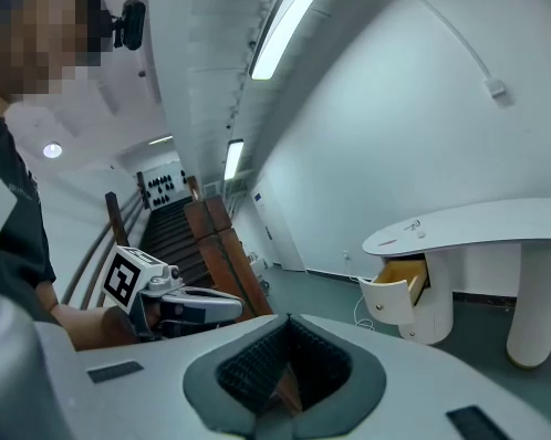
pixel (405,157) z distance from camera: 1.0 m
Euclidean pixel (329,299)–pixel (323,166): 1.6 m
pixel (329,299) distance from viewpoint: 1.9 m
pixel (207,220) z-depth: 0.7 m
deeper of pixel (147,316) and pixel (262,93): pixel (262,93)
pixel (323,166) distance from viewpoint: 1.8 m
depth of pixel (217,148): 2.6 m
